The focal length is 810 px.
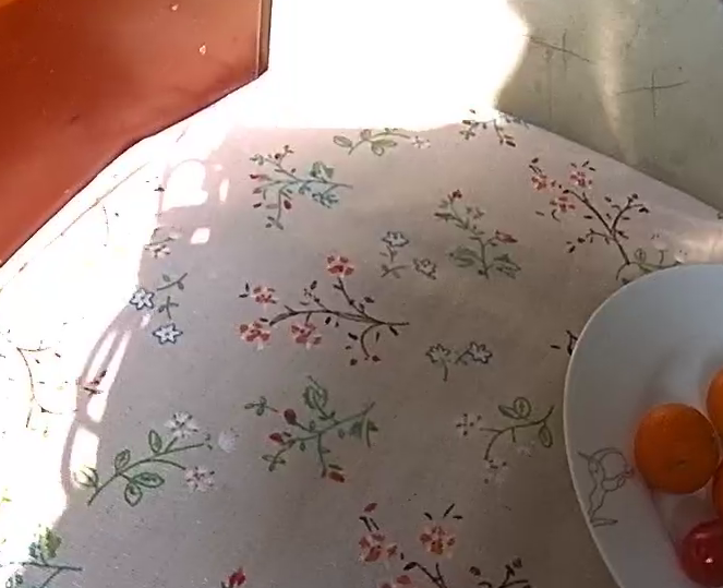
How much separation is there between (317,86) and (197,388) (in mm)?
200

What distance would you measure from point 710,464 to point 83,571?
199 millimetres

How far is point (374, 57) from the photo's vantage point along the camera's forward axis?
423mm

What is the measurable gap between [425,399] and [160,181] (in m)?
0.151

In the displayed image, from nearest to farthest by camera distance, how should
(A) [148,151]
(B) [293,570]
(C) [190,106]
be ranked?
(B) [293,570] → (A) [148,151] → (C) [190,106]

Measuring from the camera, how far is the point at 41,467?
239 mm

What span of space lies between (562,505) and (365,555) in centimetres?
6.7

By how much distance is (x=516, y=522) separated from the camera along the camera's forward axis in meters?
0.242

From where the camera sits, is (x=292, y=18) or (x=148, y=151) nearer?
(x=148, y=151)

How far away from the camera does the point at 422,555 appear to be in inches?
9.18

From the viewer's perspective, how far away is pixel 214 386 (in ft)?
0.886

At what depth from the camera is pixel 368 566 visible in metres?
0.229

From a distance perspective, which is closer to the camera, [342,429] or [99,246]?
[342,429]

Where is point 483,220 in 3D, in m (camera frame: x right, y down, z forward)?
(0.052, -0.032, 0.345)

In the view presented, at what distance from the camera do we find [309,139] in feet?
1.233

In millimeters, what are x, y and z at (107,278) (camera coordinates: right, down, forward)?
(-95, -8, 298)

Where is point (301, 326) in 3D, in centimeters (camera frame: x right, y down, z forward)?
(-2.2, 1.2, 29.3)

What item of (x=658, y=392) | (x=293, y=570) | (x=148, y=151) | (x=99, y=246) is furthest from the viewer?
(x=148, y=151)

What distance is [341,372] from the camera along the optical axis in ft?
0.922

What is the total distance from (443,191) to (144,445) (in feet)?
0.584

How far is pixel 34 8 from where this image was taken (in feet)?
0.865

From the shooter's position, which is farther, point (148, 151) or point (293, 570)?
point (148, 151)

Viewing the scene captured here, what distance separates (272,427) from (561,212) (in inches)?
6.80
